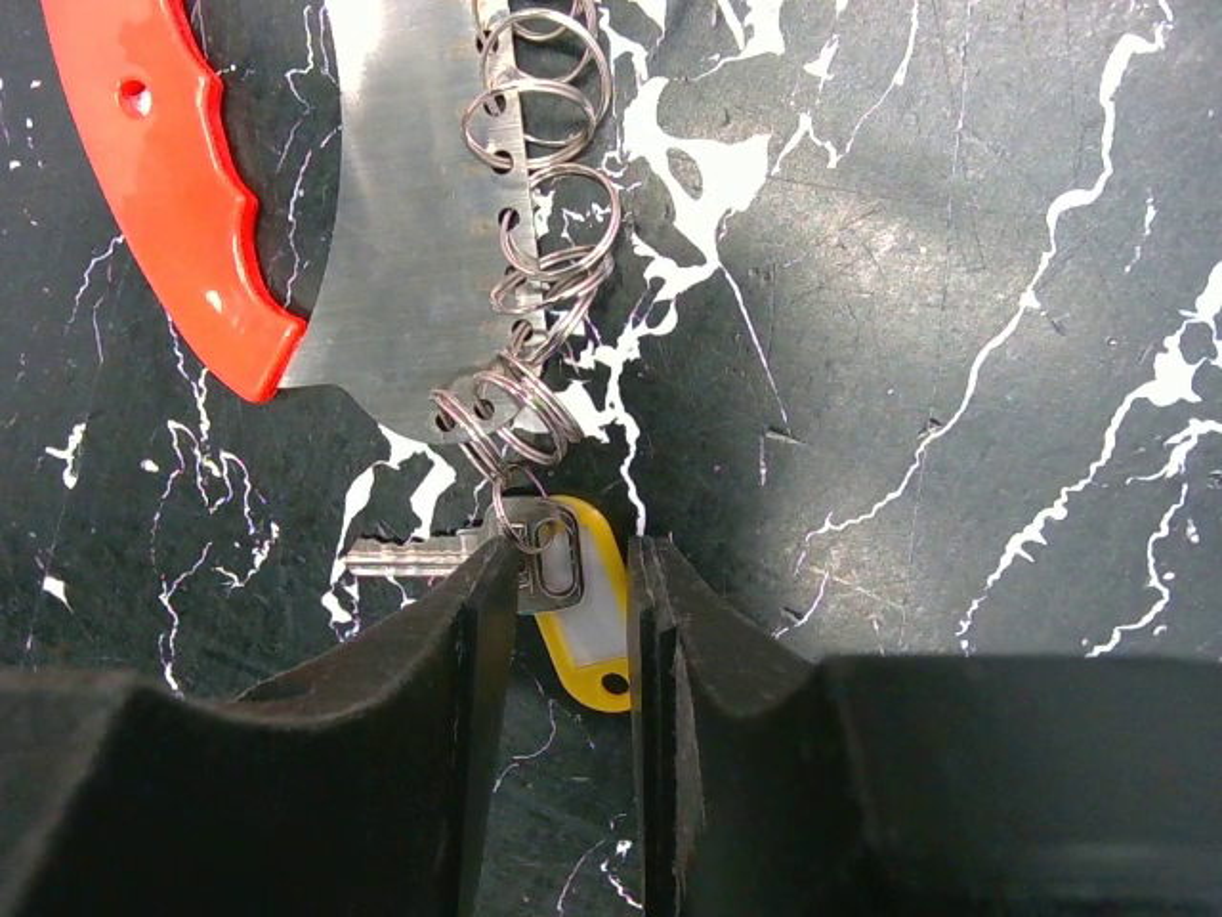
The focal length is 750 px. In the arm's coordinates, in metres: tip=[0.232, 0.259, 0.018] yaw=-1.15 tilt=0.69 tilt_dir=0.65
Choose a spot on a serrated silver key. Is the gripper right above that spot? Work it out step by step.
Serrated silver key: at (548, 583)
Where the gripper would land: (573, 547)
Gap right in the image ≈ -0.005 m
Gap up in the image ≈ -0.009 m
Image right, in the arm's axes = (cos(yaw), sin(yaw)) = (cos(-1.15), sin(-1.15)) = (0.408, -0.913)
Image up, in the arm's axes = (-sin(yaw), cos(yaw)) = (0.913, 0.408)
Move = gap right × image right + gap up × image up = -0.005 × (0.408, -0.913) + (-0.009) × (0.913, 0.408) = (-0.010, 0.001) m
Target = tip + move = (0.232, 0.259) + (-0.010, 0.001) = (0.222, 0.260) m
Distance to move = √((-0.010)² + 0.001²) = 0.010 m
Lined up (within 0.02 m)? 0.010 < 0.02, so yes
